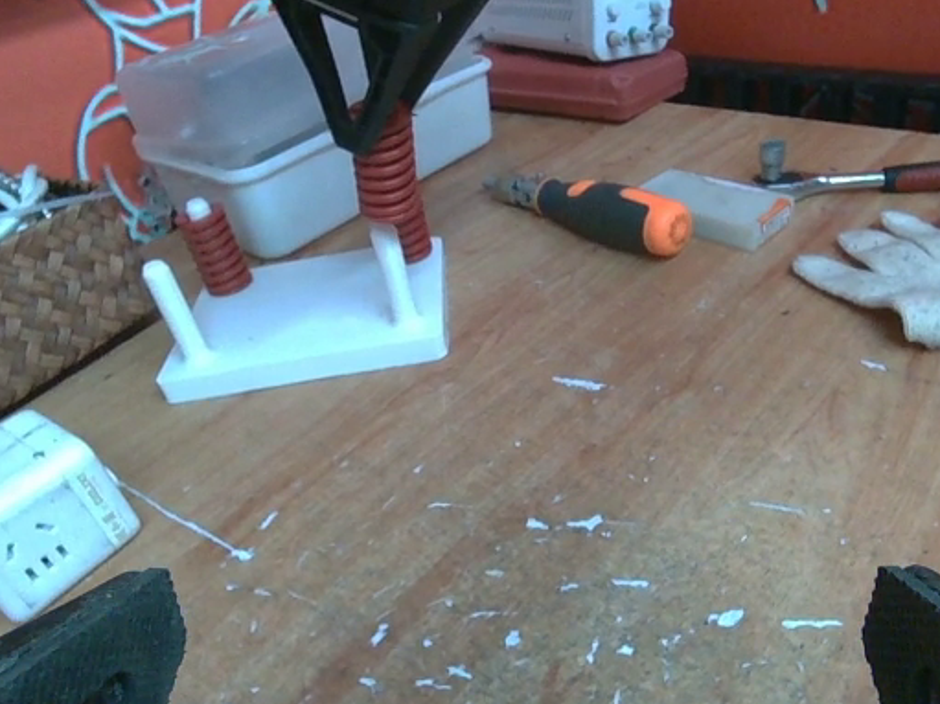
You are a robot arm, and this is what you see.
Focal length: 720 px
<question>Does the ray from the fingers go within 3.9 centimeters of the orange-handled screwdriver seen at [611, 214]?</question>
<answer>no</answer>
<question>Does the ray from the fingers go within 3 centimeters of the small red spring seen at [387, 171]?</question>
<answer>no</answer>
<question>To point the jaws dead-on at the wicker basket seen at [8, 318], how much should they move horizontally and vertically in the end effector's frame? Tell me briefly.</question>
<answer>You'd move 28.2 centimeters to the left and 8.0 centimeters down.</answer>
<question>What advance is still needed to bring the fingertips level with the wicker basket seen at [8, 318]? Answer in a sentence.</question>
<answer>Ignoring sideways offset, the wicker basket seen at [8, 318] is ahead of the fingertips along the tool axis by 28.3 centimeters.</answer>
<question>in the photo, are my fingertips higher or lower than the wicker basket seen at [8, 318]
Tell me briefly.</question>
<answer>The fingertips are lower in the photo.</answer>
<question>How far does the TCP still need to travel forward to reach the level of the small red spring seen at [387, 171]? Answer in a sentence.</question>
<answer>In the gripper's forward direction, the gap from the tips to the small red spring seen at [387, 171] measures 26.3 centimeters.</answer>
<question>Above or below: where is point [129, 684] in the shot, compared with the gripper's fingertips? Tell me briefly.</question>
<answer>In the shot, point [129, 684] is below the gripper's fingertips.</answer>
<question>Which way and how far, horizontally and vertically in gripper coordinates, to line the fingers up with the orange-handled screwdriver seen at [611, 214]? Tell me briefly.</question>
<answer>Move 5.4 centimeters to the right and 4.4 centimeters down.</answer>
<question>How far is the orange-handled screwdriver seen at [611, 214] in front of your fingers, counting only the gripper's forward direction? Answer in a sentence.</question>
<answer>Moving straight along its axis, the tool tip reaches the level of the orange-handled screwdriver seen at [611, 214] after 36.7 centimeters.</answer>
